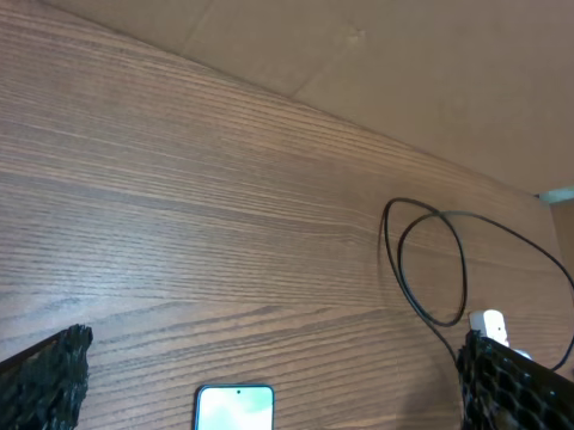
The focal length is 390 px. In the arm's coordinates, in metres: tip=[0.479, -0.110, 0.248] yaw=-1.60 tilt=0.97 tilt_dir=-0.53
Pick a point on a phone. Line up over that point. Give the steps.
Phone: pixel (234, 406)
Spot straight below the gripper: (84, 353)
Error right in the picture ≈ 0.125 m
Error up in the picture ≈ -0.042 m
Picture right, in the arm's axes = (cos(yaw), sin(yaw)) = (cos(-1.60), sin(-1.60)) = (-0.029, -1.000)
Picture up, in the arm's axes = (-sin(yaw), cos(yaw)) = (1.000, -0.029)
Move = error right · picture right + error up · picture up = 0.125 · (-0.029, -1.000) + (-0.042) · (1.000, -0.029) = (-0.046, -0.124) m
New position = tip + move = (0.479, -0.110) + (-0.046, -0.124) = (0.433, -0.234) m
Distance to move = √((-0.046)² + (-0.124)²) = 0.132 m
Already lined up (within 0.02 m)? 0.132 ≥ 0.02, so no
